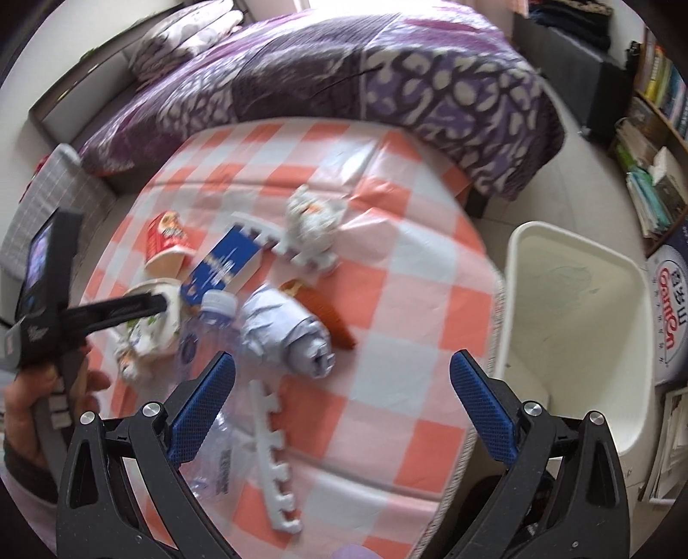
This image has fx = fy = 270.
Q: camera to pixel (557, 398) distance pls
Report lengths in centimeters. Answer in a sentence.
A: It's roughly 30.6 centimetres from the lens.
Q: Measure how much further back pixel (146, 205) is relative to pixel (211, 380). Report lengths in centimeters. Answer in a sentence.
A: I'd say 27.3 centimetres.
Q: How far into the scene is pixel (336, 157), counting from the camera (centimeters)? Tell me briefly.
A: Roughly 30.2 centimetres from the viewpoint.
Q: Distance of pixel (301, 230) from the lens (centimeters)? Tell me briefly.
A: Roughly 22.5 centimetres from the viewpoint.
